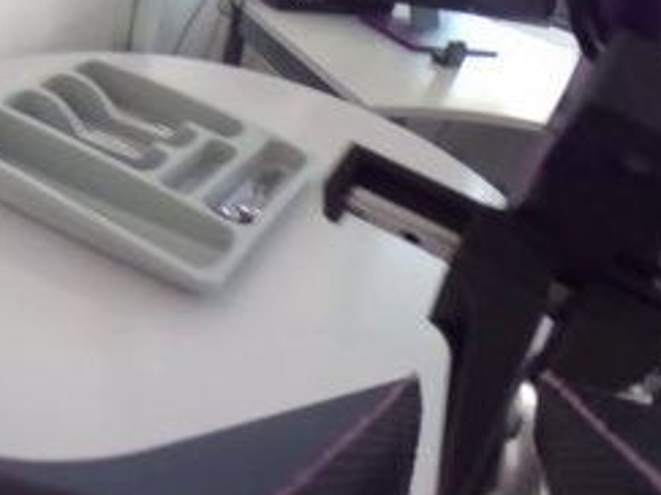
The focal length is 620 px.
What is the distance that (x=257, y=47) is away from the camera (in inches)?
57.29

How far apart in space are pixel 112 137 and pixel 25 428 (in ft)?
1.36

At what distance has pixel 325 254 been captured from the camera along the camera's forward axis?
632 mm

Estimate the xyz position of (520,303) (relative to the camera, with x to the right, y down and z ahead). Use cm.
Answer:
(5.1, 1.5, 16.1)

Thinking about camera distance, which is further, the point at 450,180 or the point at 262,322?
the point at 450,180

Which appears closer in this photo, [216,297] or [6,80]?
[216,297]

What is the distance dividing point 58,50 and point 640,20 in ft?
3.90

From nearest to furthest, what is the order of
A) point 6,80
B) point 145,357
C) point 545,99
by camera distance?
point 145,357 → point 6,80 → point 545,99

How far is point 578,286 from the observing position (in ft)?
0.56

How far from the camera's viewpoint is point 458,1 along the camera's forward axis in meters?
1.36

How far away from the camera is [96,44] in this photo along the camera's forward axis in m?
1.24

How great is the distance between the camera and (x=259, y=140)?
71.4 cm

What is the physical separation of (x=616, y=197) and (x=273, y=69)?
1.36m

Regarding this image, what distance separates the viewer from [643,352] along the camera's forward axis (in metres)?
0.16

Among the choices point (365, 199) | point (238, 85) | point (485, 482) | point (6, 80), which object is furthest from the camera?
point (238, 85)

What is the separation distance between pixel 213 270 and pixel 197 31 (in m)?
1.27

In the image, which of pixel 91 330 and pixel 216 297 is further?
pixel 216 297

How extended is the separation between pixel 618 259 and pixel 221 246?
457 mm

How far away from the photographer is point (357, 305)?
1.894ft

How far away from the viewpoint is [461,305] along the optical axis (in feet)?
0.55

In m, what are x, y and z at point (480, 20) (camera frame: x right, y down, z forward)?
(0.452, -0.724, 1.821)

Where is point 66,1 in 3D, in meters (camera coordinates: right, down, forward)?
(-0.542, -0.464, 1.070)

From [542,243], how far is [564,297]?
1.9 cm
